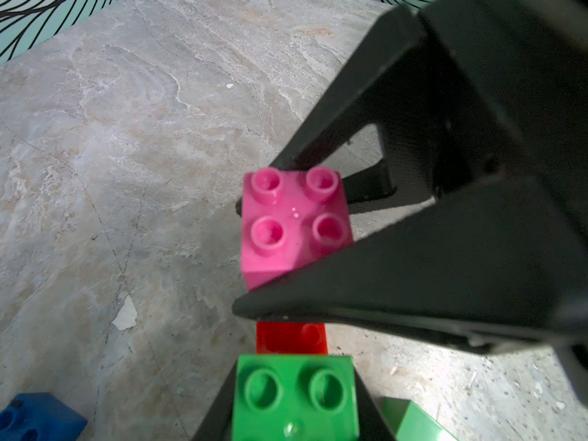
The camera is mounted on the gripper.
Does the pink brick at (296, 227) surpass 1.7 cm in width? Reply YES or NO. YES
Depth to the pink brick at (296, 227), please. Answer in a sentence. The estimated depth of the pink brick at (296, 227) from the camera is 6.8 cm.
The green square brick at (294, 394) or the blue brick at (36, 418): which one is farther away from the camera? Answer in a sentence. Of the pair the green square brick at (294, 394) and the blue brick at (36, 418), the one farther out is the blue brick.
